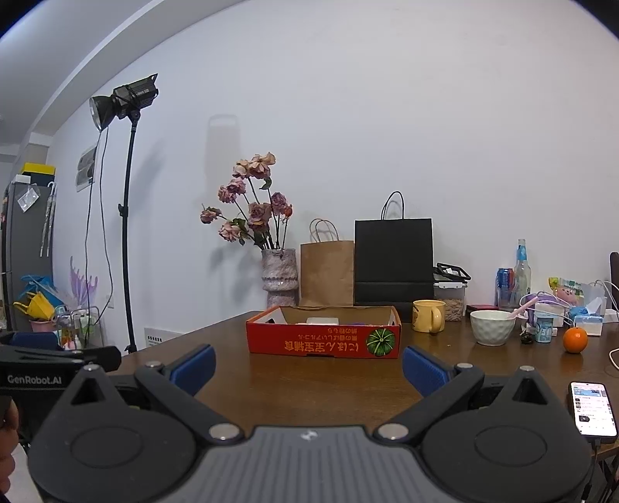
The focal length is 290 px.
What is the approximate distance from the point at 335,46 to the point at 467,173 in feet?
2.651

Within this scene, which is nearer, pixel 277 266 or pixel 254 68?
pixel 277 266

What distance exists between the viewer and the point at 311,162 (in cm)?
105.8

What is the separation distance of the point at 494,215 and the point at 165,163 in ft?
5.114

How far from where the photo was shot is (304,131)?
1.056m

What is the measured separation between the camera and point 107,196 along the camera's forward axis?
152.6 centimetres

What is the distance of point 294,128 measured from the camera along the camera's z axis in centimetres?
107.0

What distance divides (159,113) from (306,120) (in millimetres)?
977

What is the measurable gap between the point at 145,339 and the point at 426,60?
2.001 m

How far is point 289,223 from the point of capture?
1107 millimetres

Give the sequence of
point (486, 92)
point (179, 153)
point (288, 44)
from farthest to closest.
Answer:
point (179, 153)
point (288, 44)
point (486, 92)

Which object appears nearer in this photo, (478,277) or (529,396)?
(529,396)

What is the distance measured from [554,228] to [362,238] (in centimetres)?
74.6

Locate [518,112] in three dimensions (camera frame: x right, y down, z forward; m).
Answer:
(0.809, -0.652, 0.759)

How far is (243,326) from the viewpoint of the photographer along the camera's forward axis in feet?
2.875

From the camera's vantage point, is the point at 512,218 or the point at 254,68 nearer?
the point at 512,218

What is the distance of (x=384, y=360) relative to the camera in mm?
552

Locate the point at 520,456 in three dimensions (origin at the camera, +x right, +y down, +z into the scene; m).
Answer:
(0.043, 0.036, 0.038)

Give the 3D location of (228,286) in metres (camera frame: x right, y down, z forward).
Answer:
(-0.359, 0.033, 1.226)

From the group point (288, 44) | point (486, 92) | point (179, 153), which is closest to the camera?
point (486, 92)

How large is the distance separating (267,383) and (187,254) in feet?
3.350

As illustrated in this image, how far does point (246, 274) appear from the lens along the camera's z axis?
1.192m

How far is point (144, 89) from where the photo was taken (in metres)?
0.890
